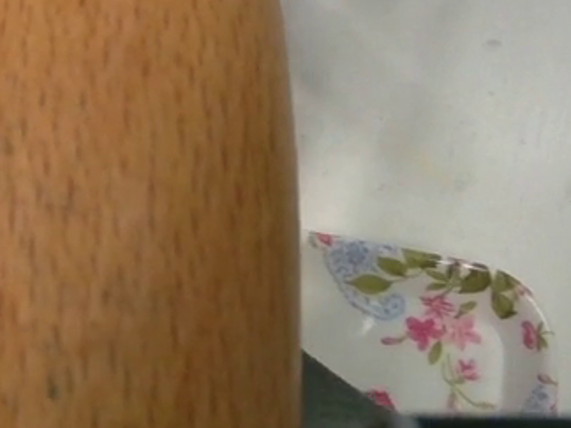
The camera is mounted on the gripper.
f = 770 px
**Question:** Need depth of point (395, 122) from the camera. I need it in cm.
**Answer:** 26.3 centimetres

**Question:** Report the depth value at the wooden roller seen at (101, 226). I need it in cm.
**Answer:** 6.1 centimetres

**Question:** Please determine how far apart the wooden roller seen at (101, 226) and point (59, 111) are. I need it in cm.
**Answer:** 1.2 centimetres

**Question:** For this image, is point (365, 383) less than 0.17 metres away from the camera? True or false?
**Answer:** false

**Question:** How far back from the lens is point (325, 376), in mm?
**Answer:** 90 millimetres

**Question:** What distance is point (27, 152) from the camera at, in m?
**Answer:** 0.063 metres

